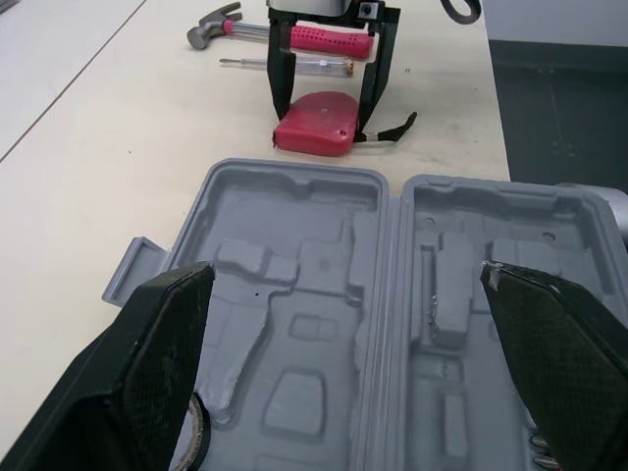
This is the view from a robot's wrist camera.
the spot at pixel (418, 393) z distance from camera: 7in.
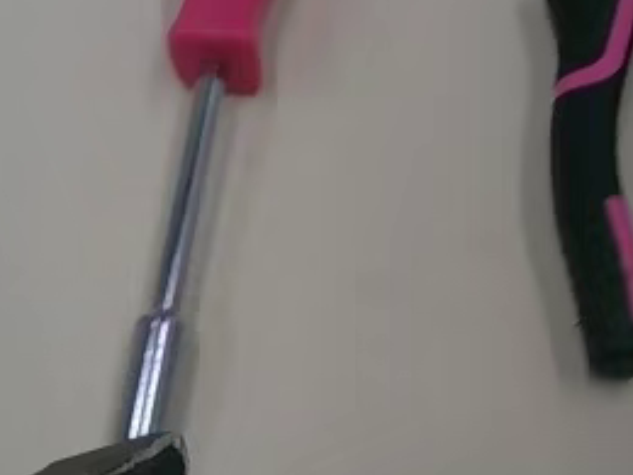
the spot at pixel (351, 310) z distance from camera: 7in.
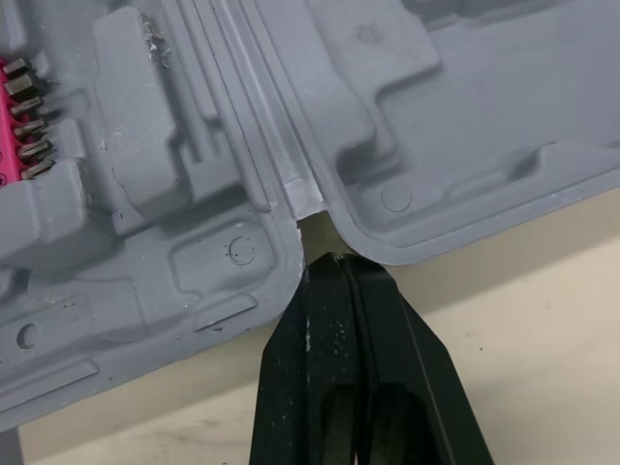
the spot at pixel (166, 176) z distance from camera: 4in.
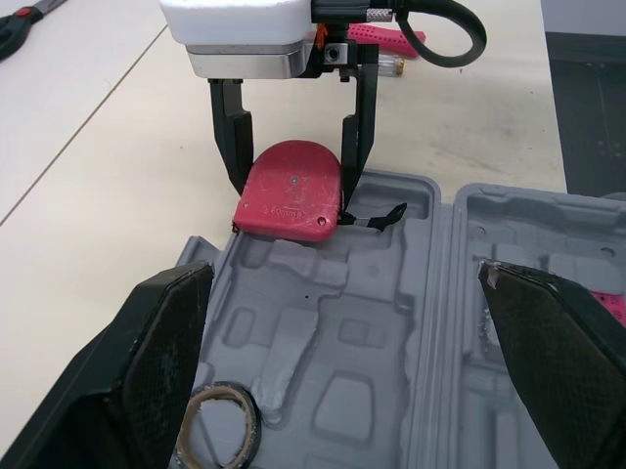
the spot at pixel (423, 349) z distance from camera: 7in.
